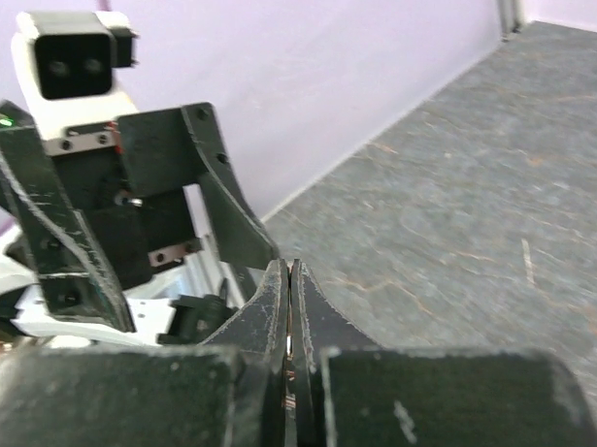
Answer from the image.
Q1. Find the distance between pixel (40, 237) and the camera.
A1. Approx. 212 mm

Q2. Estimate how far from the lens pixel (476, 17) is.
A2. Approx. 804 mm

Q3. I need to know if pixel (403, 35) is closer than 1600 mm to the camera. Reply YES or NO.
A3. YES

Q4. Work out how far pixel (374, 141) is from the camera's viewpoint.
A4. Approx. 774 mm

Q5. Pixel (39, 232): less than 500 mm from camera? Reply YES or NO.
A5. YES

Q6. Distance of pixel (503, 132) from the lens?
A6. Approx. 644 mm

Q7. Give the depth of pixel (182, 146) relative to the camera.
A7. Approx. 262 mm

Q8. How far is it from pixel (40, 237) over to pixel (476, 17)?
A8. Approx. 862 mm

